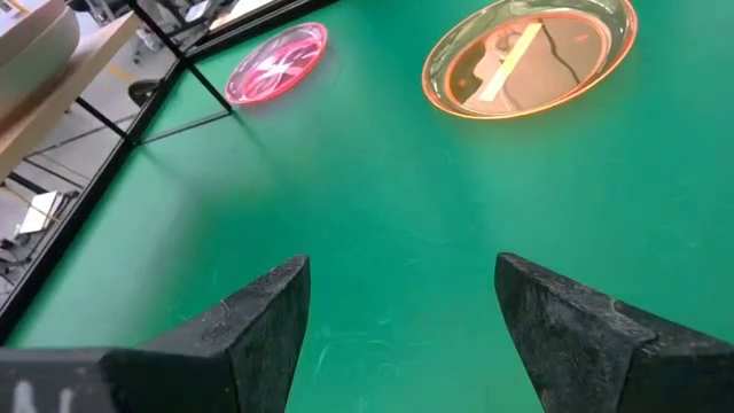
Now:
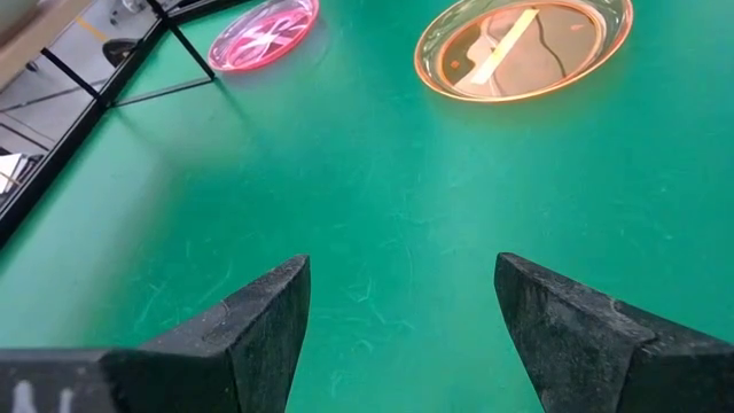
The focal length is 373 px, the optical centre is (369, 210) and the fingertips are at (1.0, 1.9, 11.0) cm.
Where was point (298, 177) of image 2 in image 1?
[316, 202]
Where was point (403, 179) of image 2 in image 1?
[418, 200]
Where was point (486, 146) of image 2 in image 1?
[500, 162]
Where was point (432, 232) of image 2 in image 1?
[452, 251]
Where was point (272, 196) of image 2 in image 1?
[292, 223]
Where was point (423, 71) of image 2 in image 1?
[432, 93]
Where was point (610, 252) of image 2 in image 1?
[633, 264]
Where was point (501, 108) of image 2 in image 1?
[513, 124]
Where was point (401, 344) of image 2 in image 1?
[423, 365]
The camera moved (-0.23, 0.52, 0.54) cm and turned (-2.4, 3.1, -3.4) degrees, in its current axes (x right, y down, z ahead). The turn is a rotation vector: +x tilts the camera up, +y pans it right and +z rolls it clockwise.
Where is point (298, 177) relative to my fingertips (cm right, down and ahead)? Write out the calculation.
Same point in image 1: (316, 202)
Lens distortion: small
Without the rotation = (316, 202) rotated by (2.4, -3.1, 3.4) degrees = (296, 182)
Disparity in y = 182 - 177 = 5 px, too small to triangulate
Depth by eye ≈ 31.1 cm
Right of the camera = (x - centre x) * depth / focal length = (298 - 369) * 31.1 / 373 = -5.9 cm
Down from the camera = (y - centre y) * depth / focal length = (177 - 210) * 31.1 / 373 = -2.8 cm
Offset = (right, down, depth) - fingertips = (-5.9, -2.8, 31.1) - (1.0, 1.9, 11.0) = (-6.9, -4.7, 20.1) cm
Between the fingers? no
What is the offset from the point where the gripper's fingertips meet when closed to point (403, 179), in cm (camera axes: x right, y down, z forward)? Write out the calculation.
Same point in image 1: (418, 200)
Lens distortion: small
Without the rotation = (418, 200) rotated by (2.4, -3.1, 3.4) degrees = (399, 187)
Disparity in y = 187 - 179 = 8 px, too small to triangulate
Depth by eye ≈ 27.1 cm
Right of the camera = (x - centre x) * depth / focal length = (403 - 369) * 27.1 / 373 = 2.5 cm
Down from the camera = (y - centre y) * depth / focal length = (179 - 210) * 27.1 / 373 = -2.3 cm
Offset = (right, down, depth) - fingertips = (2.5, -2.3, 27.1) - (1.0, 1.9, 11.0) = (1.5, -4.2, 16.1) cm
Between the fingers? no
